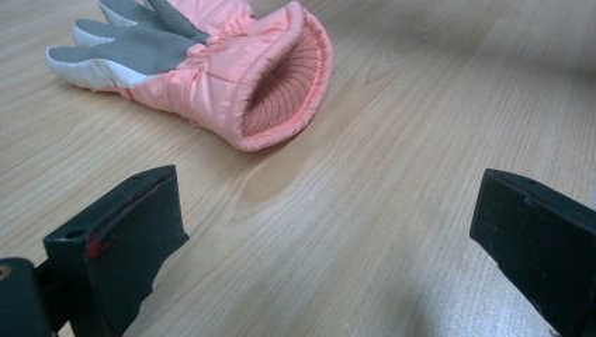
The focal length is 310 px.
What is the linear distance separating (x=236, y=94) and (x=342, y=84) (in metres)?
0.091

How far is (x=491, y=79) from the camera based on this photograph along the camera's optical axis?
7.86 inches

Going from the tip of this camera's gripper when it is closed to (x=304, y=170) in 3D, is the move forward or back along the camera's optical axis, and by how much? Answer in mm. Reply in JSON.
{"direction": "forward", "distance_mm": 42}

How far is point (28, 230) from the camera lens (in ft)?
0.457

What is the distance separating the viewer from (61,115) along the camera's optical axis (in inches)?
7.75

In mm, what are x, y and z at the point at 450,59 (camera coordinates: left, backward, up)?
(-111, -217, 78)

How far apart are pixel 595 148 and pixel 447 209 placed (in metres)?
0.093

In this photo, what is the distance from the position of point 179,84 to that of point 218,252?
0.290 ft

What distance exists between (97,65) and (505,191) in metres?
0.219

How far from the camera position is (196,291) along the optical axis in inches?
4.60

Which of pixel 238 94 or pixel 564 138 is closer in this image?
pixel 238 94

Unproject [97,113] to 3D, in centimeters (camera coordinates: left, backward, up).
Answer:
(12.9, -19.6, 3.6)

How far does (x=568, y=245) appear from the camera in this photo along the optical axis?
6.1 cm

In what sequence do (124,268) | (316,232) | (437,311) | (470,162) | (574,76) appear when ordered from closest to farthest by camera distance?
(124,268) < (437,311) < (316,232) < (470,162) < (574,76)

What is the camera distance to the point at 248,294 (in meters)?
0.115

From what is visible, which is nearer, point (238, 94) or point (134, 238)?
point (134, 238)

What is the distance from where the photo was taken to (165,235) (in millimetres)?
82

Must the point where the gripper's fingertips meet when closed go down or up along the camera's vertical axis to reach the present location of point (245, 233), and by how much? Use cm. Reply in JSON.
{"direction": "down", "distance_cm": 2.2}

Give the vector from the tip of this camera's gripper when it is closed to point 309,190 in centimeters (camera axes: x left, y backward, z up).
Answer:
(0.4, -3.4, -0.4)

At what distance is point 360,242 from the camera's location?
12.7cm

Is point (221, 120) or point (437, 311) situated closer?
point (437, 311)

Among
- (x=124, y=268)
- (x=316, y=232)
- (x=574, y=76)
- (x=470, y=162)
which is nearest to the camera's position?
(x=124, y=268)

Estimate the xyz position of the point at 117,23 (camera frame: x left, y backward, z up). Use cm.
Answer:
(12.8, -21.6, 10.4)

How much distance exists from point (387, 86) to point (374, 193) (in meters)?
0.089

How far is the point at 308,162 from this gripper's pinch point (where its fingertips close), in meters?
0.047

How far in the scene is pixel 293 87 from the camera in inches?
6.54

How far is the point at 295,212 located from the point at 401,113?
9.3 cm
